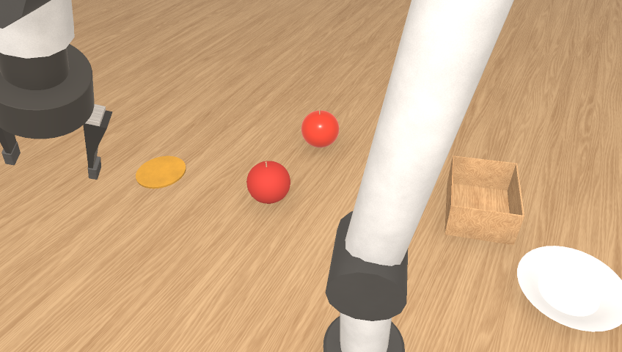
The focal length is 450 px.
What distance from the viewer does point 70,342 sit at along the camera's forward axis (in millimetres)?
641

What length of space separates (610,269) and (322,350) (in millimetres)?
447

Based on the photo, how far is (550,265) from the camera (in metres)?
0.700

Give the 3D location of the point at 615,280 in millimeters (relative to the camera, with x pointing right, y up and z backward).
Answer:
(447, -153, -662)

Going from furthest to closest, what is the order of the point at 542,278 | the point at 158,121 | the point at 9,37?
the point at 158,121, the point at 542,278, the point at 9,37

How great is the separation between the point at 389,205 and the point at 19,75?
0.993ft

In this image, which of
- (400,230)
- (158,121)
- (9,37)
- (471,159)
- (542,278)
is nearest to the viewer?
(9,37)

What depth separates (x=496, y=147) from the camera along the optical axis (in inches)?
37.23

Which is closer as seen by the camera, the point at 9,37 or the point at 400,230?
the point at 9,37

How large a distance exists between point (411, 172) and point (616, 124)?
2.877ft

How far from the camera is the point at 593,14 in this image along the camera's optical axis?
1.458 meters

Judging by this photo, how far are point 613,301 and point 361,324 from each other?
39.9 cm

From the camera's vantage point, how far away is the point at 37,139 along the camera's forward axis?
1038mm

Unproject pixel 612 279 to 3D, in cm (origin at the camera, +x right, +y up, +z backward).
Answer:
(44.4, -15.2, -66.5)

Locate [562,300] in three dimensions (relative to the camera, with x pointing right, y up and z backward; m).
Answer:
(0.365, -0.181, -0.656)

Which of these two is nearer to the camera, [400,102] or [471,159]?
[400,102]

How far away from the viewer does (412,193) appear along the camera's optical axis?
0.368m

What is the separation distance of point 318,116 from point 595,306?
1.884 ft

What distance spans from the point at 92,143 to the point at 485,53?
348 mm

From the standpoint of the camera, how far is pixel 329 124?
3.029 feet

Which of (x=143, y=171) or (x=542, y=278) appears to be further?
(x=143, y=171)

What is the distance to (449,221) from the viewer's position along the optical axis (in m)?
0.745

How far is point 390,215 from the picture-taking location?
0.387 m
